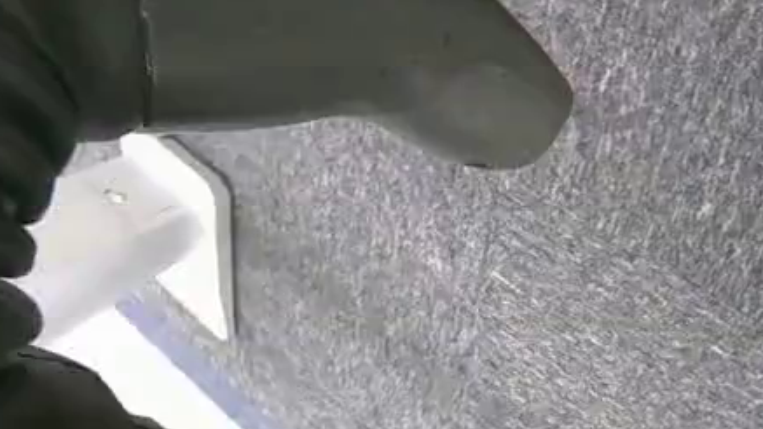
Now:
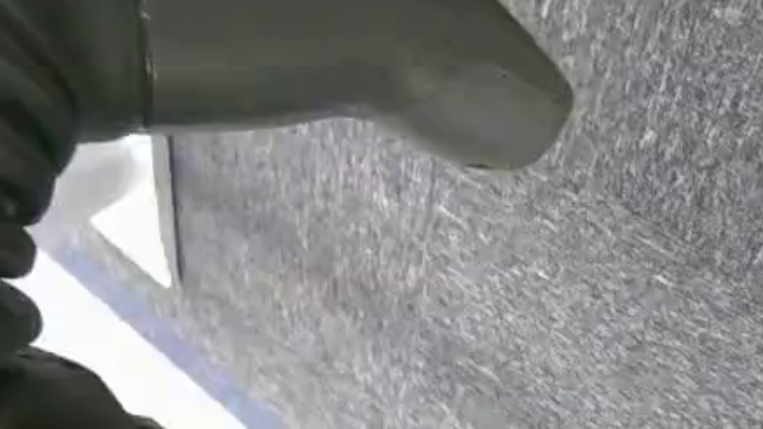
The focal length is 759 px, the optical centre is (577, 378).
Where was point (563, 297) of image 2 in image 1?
[615, 364]
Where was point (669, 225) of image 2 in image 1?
[726, 297]
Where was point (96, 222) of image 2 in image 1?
[161, 278]
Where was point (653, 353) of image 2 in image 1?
[707, 422]
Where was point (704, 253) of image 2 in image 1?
[761, 325]
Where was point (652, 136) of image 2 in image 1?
[709, 209]
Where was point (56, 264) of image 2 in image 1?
[120, 315]
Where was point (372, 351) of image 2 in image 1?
[422, 410]
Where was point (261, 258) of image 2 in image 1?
[315, 317]
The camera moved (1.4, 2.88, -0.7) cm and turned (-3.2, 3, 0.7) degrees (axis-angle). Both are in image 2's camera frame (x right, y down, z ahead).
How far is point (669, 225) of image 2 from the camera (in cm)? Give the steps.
Match in image 1: (726, 297)
Lens distortion: small
With the camera's turn undone = (726, 297) rotated by (3.2, -3, -0.7) degrees = (685, 253)
Disparity in y = 253 - 225 = 28 px
Pixels from centre = 253 - 378 = -125 px
Depth = (focal length · move down - pixels from centre · move ahead) / disparity = (759 · 2.88 - (-125) · (-0.7)) / 28 = (2185.92 - 87.5) / 28 = 2098.42 / 28 = 74.9 cm
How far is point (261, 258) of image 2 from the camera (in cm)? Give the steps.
Match in image 1: (315, 317)
Lens distortion: small
With the camera's turn undone = (315, 317) rotated by (3.2, -3, -0.7) degrees = (267, 276)
Disparity in y = 276 - 258 = 18 px
Pixels from centre = 276 - 378 = -102 px
Depth = (focal length · move down - pixels from centre · move ahead) / disparity = (759 · 2.88 - (-102) · (-0.7)) / 18 = (2185.92 - 71.4) / 18 = 2114.52 / 18 = 117.5 cm
